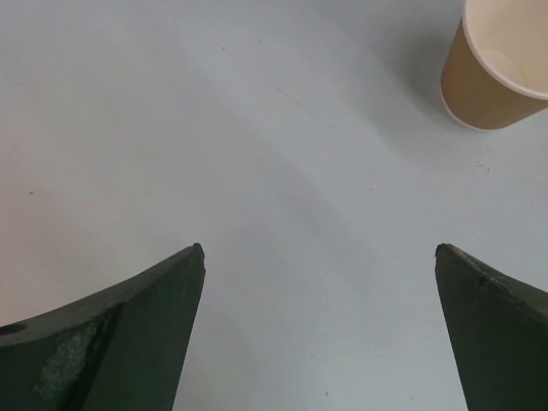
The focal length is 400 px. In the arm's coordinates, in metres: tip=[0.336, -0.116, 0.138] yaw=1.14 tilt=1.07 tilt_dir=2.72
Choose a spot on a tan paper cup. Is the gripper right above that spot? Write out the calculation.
Tan paper cup: pixel (547, 33)
Where the gripper would land: (326, 269)
Error right in the image ≈ 0.143 m
Error up in the image ≈ 0.144 m
Image right, in the arm's axes = (cos(yaw), sin(yaw)) = (cos(1.14), sin(1.14)) = (0.418, 0.909)
Image up, in the arm's axes = (-sin(yaw), cos(yaw)) = (-0.909, 0.418)
Move = error right · image right + error up · image up = 0.143 · (0.418, 0.909) + 0.144 · (-0.909, 0.418) = (-0.071, 0.190) m
Goal = tip + move = (0.336, -0.116) + (-0.071, 0.190) = (0.265, 0.074) m
Distance to move = √((-0.071)² + 0.190²) = 0.203 m
Lined up (within 0.02 m)? 0.203 ≥ 0.02, so no
